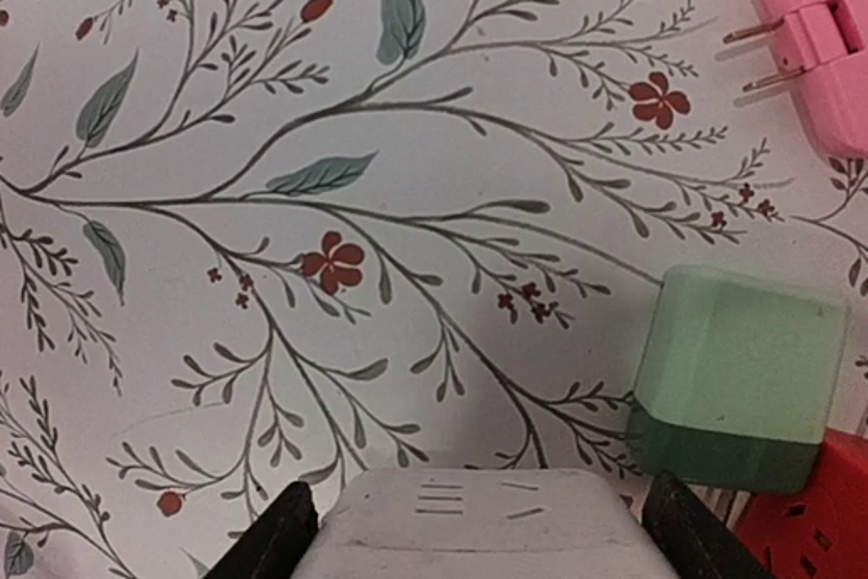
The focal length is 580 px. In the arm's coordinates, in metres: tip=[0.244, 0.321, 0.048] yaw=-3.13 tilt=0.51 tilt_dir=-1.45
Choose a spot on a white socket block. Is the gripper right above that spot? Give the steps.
White socket block: pixel (446, 544)
Spot straight below the gripper: (480, 508)
Offset right in the picture ≈ -0.003 m
Offset up in the picture ≈ 0.004 m
Picture right, in the arm's axes = (cos(yaw), sin(yaw)) = (cos(-3.13), sin(-3.13)) = (-1.000, -0.012)
Picture up, in the arm's axes = (-sin(yaw), cos(yaw)) = (0.012, -1.000)
Move = offset right * picture right + offset up * picture up = -0.003 * (-1.000, -0.012) + 0.004 * (0.012, -1.000) = (0.003, -0.004) m
New position = tip + move = (0.244, 0.321) + (0.003, -0.004) = (0.247, 0.317) m
Length of the move = sqrt(0.003^2 + (-0.004)^2) = 0.005 m
Lined up (within 0.02 m)? 0.005 < 0.02, so yes
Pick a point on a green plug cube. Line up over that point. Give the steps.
Green plug cube: pixel (742, 359)
Spot straight below the gripper: (480, 508)
Offset right in the picture ≈ 0.052 m
Offset up in the picture ≈ 0.023 m
Picture right, in the arm's axes = (cos(yaw), sin(yaw)) = (cos(-3.13), sin(-3.13)) = (-1.000, -0.012)
Picture up, in the arm's axes = (-sin(yaw), cos(yaw)) = (0.012, -1.000)
Move = offset right * picture right + offset up * picture up = 0.052 * (-1.000, -0.012) + 0.023 * (0.012, -1.000) = (-0.052, -0.024) m
New position = tip + move = (0.244, 0.321) + (-0.052, -0.024) = (0.192, 0.297) m
Length of the move = sqrt((-0.052)^2 + (-0.024)^2) = 0.057 m
Lined up before moving (within 0.02 m)? 0.057 >= 0.02, so no
